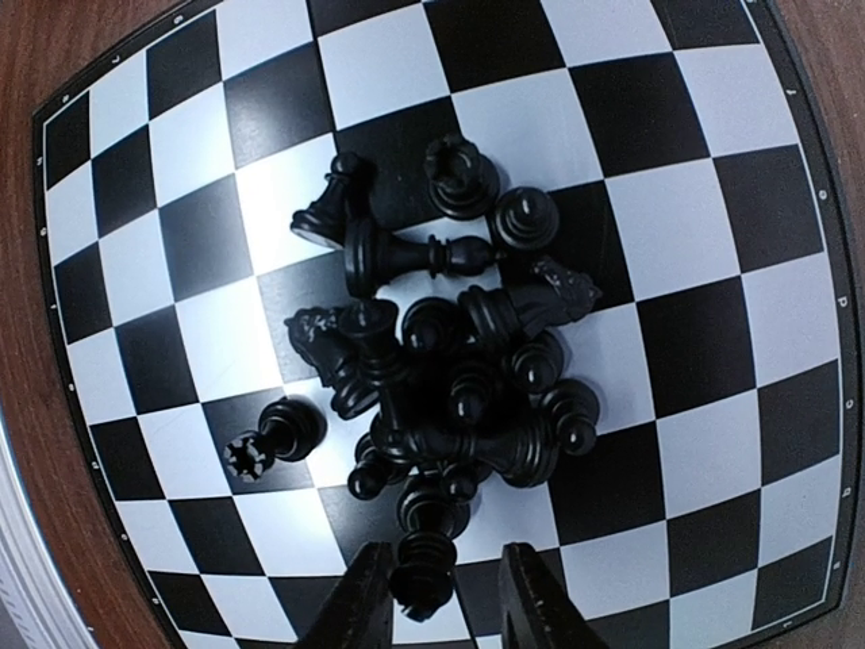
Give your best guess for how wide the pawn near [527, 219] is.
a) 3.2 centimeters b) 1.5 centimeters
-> b
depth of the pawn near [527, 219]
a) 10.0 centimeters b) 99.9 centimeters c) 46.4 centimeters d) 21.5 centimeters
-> a
